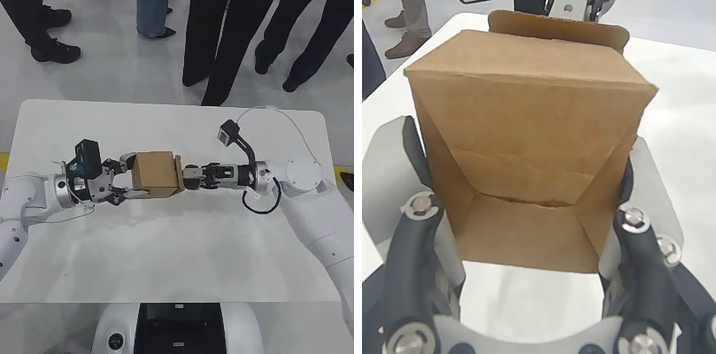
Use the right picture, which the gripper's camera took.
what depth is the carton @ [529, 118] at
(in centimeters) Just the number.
9.0
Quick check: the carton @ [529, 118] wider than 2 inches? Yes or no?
yes
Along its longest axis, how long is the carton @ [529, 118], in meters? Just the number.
0.104
